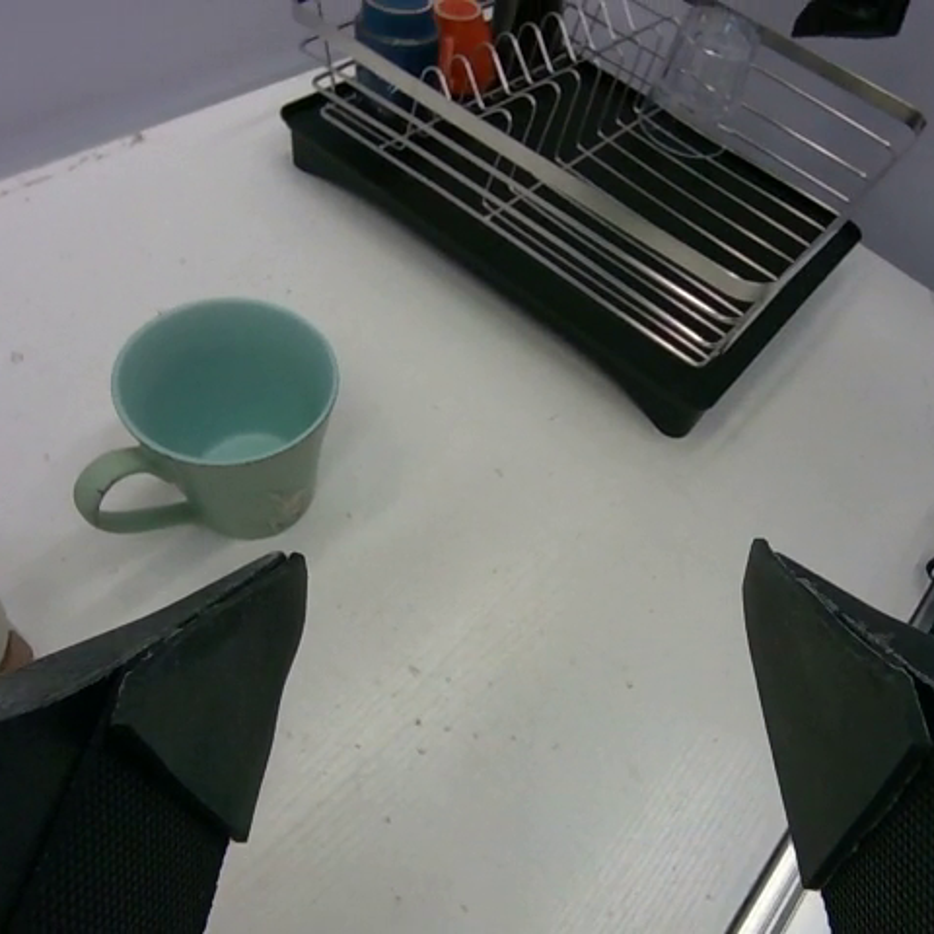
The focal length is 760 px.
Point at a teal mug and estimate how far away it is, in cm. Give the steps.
Location: (224, 388)
Edge pixels: (186, 521), (238, 300)
Apparent size = √((238 − 186)² + (521 − 300)²) = 227 px
Actual size ≈ 12.3 cm
Distance from the camera = focal length × actual size ÷ apparent size = 760 × 12.3 ÷ 227 = 41.2 cm
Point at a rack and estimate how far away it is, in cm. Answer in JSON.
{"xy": [660, 242], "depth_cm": 45.5}
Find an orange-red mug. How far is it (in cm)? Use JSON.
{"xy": [466, 57], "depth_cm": 61.2}
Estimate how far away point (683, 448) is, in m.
0.55
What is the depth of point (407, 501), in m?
0.48
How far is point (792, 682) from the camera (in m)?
0.12
